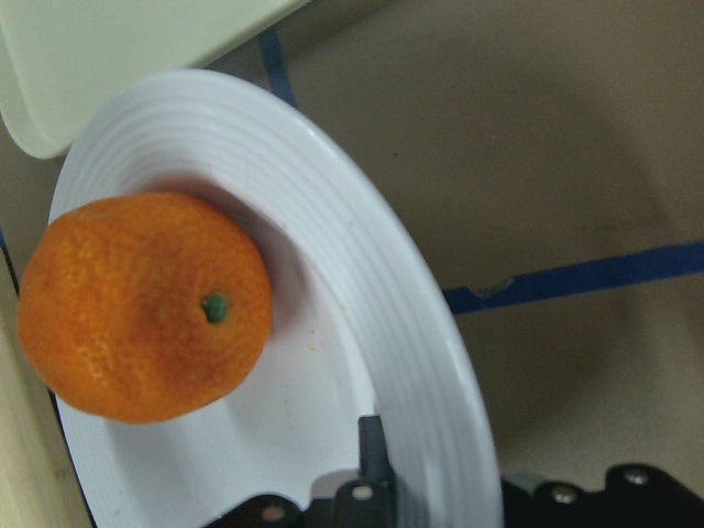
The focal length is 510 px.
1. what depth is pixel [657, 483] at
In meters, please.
0.103 m.
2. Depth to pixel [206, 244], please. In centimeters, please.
13.7 cm.
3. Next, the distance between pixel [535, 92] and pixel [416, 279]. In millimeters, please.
94 mm.
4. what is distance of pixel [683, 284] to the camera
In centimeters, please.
15.2 cm.
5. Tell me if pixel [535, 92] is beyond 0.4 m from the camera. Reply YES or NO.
NO.
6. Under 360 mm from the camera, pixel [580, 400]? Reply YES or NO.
YES.
